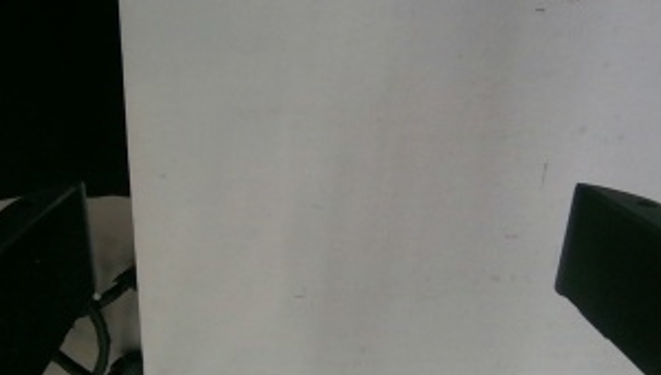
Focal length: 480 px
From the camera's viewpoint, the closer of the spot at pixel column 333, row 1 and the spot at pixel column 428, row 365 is the spot at pixel column 333, row 1.
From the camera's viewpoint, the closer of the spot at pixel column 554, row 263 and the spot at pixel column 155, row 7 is the spot at pixel column 155, row 7.
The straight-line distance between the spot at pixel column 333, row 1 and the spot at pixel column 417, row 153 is 3.7 inches.
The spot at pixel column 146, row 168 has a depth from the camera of 10.4 inches.
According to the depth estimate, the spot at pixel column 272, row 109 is 10.3 inches from the camera.
